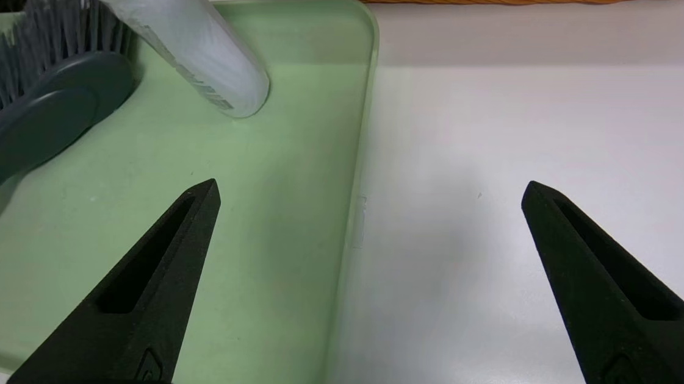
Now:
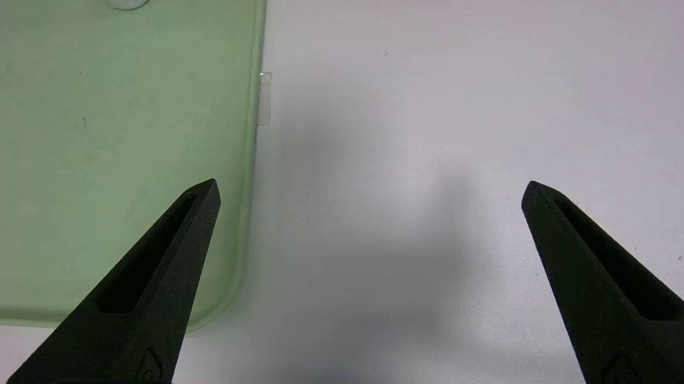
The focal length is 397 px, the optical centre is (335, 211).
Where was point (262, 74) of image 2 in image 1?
[358, 196]
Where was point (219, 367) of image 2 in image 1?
out of view
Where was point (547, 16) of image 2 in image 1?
[649, 173]
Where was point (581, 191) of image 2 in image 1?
hidden
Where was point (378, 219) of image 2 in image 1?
[458, 359]
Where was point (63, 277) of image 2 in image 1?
hidden
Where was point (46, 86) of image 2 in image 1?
[160, 179]
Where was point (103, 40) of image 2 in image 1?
[213, 143]
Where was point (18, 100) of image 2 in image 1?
[136, 189]
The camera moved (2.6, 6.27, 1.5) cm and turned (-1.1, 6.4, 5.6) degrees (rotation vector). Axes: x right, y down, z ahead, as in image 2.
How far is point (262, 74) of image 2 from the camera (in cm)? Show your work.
Same point in image 1: (358, 196)
Lens distortion: small
Without the rotation = (358, 196) rotated by (1.1, -6.4, -5.6) degrees = (312, 188)
Shift in y = 188 − 74 = 114 px
Pixels from centre = 188 − 211 = -23 px
Depth = (focal length × move down − pixels from centre × move ahead) ÷ shift = (397 × 6.27 − (-23) × 1.5) ÷ 114 = (2489.19 − (-34.5)) ÷ 114 = 2523.69 ÷ 114 = 22.1 cm
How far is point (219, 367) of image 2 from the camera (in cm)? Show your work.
Same point in image 1: out of view, so can't triangulate
Estimated depth ≈ 19.4 cm
